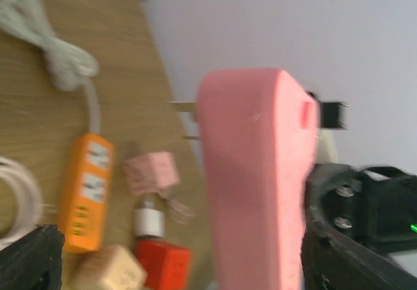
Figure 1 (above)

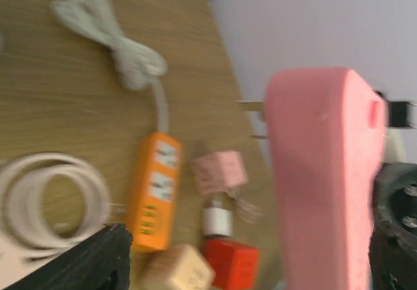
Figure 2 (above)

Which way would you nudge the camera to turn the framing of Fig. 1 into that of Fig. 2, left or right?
left
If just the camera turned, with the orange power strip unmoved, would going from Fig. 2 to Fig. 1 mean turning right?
yes
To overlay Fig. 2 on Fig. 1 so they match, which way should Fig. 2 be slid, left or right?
left
